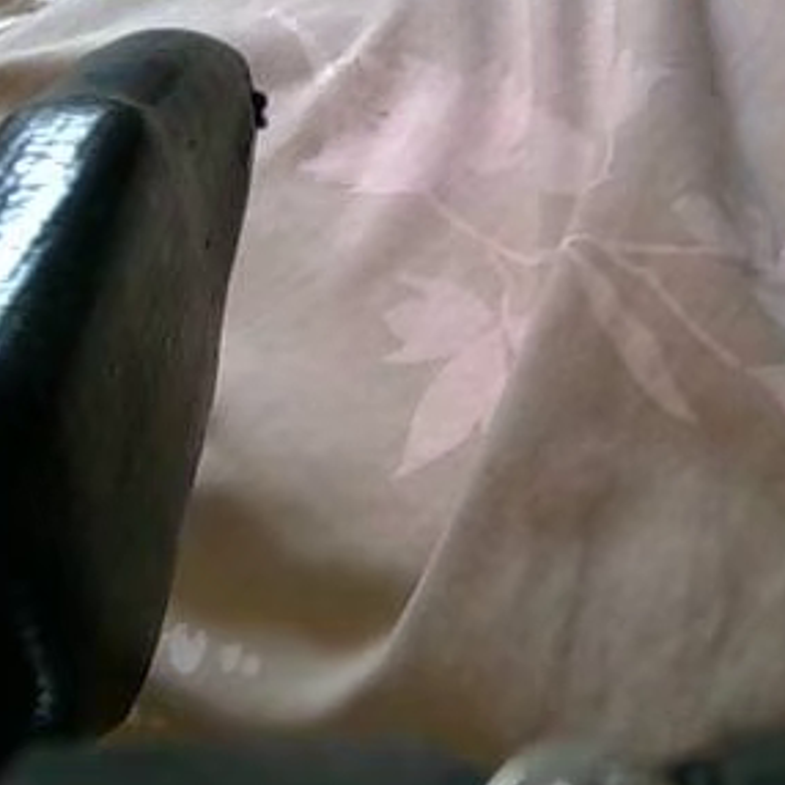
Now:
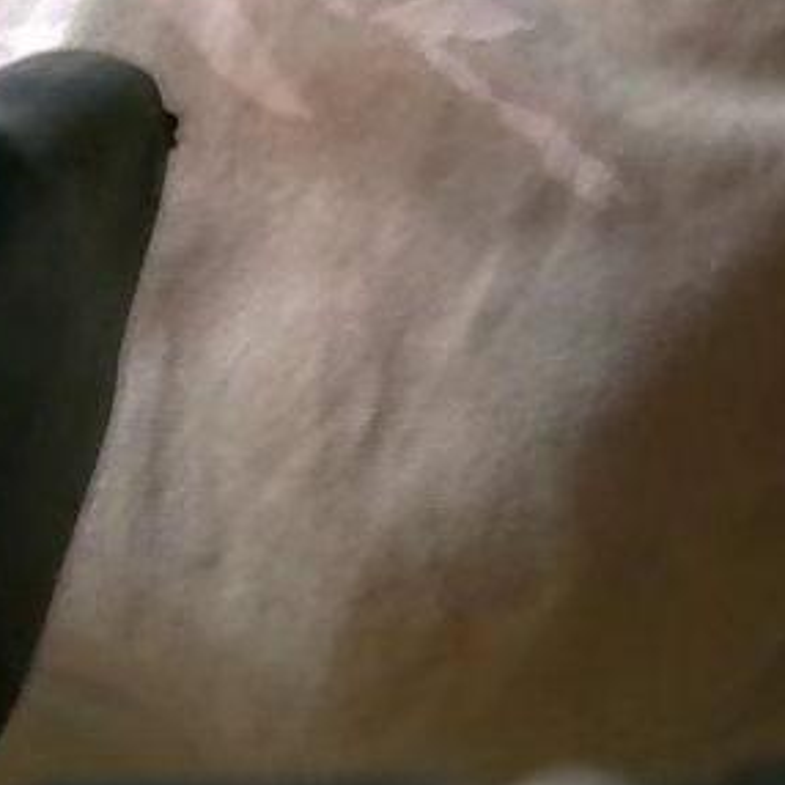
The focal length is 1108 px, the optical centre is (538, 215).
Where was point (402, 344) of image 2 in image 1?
[742, 587]
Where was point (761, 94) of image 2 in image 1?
out of view
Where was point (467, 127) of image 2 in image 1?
out of view
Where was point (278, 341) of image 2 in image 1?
[661, 567]
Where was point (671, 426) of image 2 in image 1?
out of view
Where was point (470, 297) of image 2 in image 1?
out of view
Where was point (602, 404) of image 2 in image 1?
out of view
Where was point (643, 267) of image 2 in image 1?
out of view
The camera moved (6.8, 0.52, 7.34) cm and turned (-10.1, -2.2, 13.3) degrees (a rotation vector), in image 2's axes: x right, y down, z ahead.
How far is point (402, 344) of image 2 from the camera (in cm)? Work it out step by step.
In image 1: (742, 587)
Lens distortion: small
Corrected for the turn = (742, 587) rotated by (10.1, 2.2, -13.3) degrees = (833, 325)
Disparity in x = 833 − 402 = 431 px
Pixels from centre = 833 − 538 = 295 px
Depth = (focal length × move right − pixels from centre × move ahead) ÷ disparity = (1108 × 6.8 − 295 × 7.34) ÷ 431 = (7534.4 − 2165.3) ÷ 431 = 5369.1 ÷ 431 = 12.5 cm
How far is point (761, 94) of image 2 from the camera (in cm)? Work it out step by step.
In image 1: out of view, so can't triangulate
Estimated depth ≈ 13.5 cm
